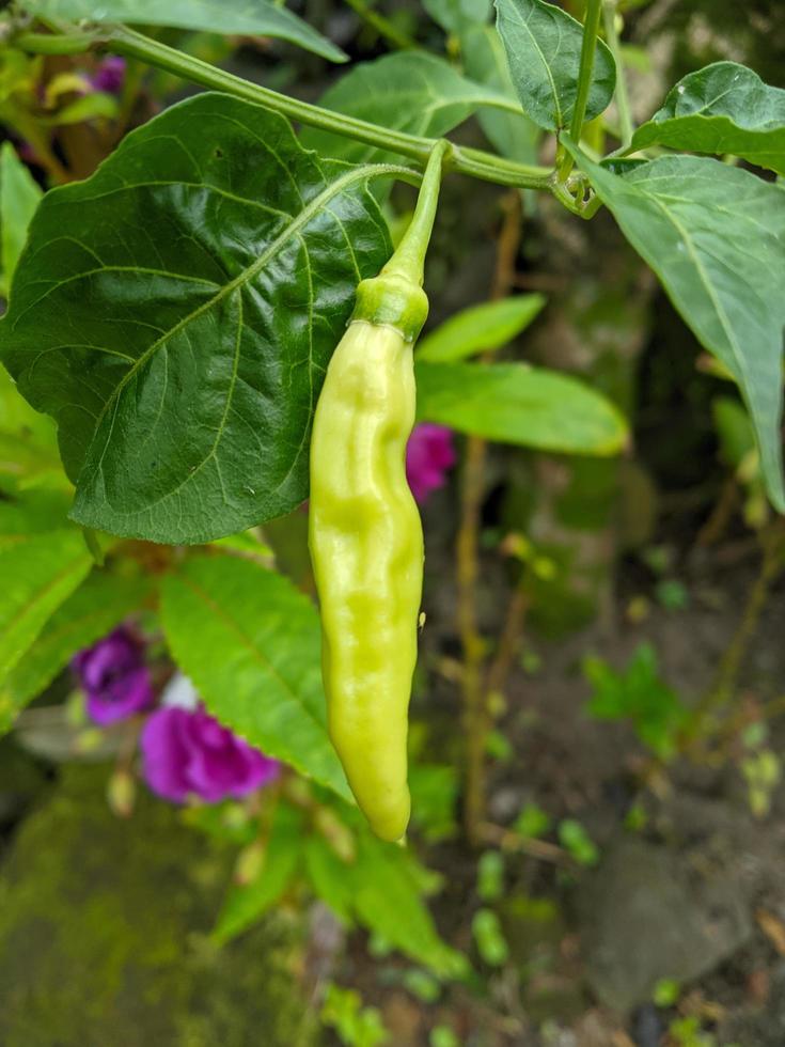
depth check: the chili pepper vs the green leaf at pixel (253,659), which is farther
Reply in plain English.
Of the two, the chili pepper and the green leaf at pixel (253,659), the farther is the green leaf.
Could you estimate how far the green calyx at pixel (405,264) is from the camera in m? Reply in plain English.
The distance between the camera and the green calyx at pixel (405,264) comes out to 0.163 m.
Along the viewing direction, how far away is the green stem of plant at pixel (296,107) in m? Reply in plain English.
Seen from the camera, the green stem of plant at pixel (296,107) lies at a depth of 0.177 m.
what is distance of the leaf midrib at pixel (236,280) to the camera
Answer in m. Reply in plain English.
The camera sees the leaf midrib at pixel (236,280) at a depth of 0.168 m.
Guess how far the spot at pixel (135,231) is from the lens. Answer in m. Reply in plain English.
The camera sees the spot at pixel (135,231) at a depth of 0.165 m.
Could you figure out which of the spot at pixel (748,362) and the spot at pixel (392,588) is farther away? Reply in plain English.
In this photo, of the spot at pixel (748,362) and the spot at pixel (392,588), the more distant one is the spot at pixel (392,588).
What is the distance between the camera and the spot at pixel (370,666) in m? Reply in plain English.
Seen from the camera, the spot at pixel (370,666) lies at a depth of 0.159 m.
